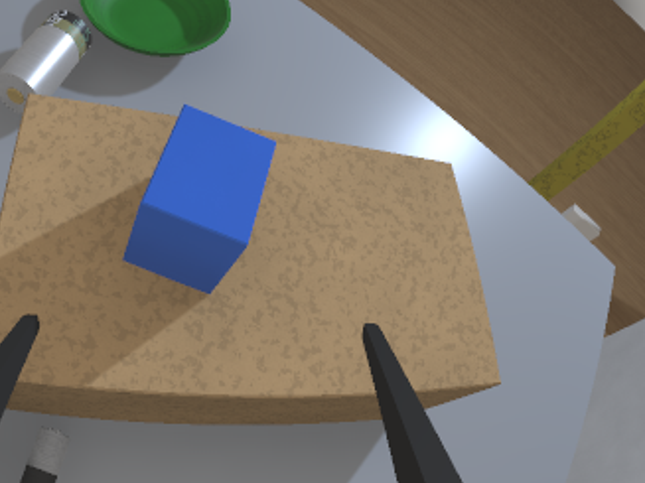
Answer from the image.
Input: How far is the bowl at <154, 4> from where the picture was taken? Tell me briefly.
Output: Roughly 342 mm.
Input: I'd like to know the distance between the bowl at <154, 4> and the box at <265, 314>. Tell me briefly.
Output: About 264 mm.
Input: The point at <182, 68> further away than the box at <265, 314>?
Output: yes
